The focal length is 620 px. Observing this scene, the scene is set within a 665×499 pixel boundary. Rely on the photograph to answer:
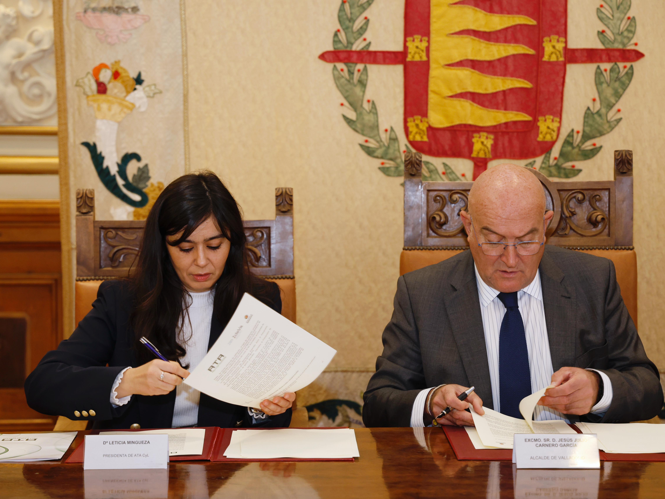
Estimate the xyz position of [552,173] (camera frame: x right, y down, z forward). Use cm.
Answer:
(119, -41, 338)

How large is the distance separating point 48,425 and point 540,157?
313 cm

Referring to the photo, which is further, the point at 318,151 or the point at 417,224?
the point at 318,151

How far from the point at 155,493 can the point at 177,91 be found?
2.61 metres

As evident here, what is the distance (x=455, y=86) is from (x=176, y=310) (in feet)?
6.83

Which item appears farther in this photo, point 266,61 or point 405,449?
point 266,61

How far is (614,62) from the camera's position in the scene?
132 inches

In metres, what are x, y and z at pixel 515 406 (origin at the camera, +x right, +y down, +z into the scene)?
(0.53, 0.46, 1.82)

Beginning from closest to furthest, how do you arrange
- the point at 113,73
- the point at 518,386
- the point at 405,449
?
the point at 405,449
the point at 518,386
the point at 113,73

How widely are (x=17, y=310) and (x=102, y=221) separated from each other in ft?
5.14

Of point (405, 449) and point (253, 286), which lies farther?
point (253, 286)

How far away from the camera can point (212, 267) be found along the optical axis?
196 cm

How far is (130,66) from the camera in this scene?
10.9 ft

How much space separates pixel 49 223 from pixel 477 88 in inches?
98.5

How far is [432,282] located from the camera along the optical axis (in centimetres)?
200

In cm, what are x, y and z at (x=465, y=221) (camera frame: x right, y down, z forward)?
(42, -9, 200)

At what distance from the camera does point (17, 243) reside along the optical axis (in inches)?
138

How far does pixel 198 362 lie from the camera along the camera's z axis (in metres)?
1.99

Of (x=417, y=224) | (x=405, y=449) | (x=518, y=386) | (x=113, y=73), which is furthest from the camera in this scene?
(x=113, y=73)

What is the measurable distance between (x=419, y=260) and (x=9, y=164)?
2555 millimetres

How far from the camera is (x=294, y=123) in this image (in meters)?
3.41

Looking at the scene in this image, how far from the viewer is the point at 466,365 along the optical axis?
1.84m

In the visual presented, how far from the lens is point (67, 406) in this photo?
165 cm
